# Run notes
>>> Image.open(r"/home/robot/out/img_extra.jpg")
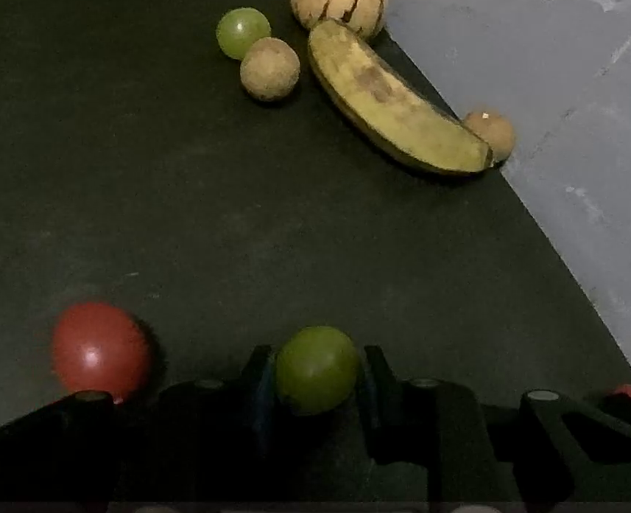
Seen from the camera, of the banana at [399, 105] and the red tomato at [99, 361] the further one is the banana.
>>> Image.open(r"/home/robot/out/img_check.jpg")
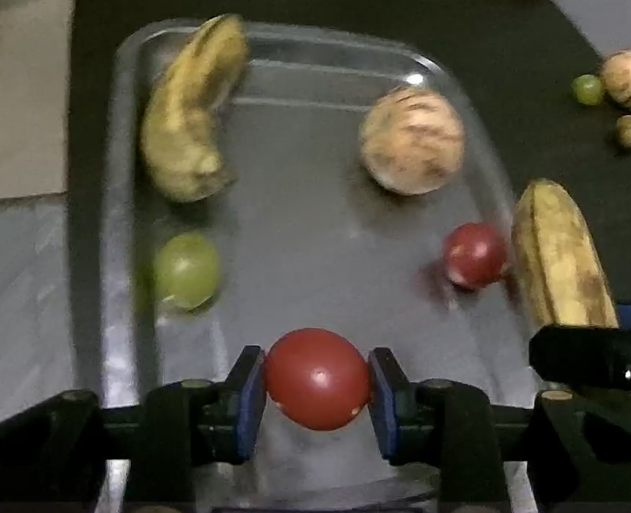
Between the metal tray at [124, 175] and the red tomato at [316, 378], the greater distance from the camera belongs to the metal tray.
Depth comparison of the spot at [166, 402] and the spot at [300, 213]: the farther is the spot at [300, 213].
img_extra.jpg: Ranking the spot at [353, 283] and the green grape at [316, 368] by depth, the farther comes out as the spot at [353, 283].
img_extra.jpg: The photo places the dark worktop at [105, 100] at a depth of 215 millimetres.
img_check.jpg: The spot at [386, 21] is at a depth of 374 millimetres.
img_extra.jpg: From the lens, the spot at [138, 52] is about 234 millimetres away.
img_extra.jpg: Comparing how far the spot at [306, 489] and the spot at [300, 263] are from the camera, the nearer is the spot at [306, 489].
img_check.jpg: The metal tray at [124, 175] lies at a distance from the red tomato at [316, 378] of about 130 millimetres.
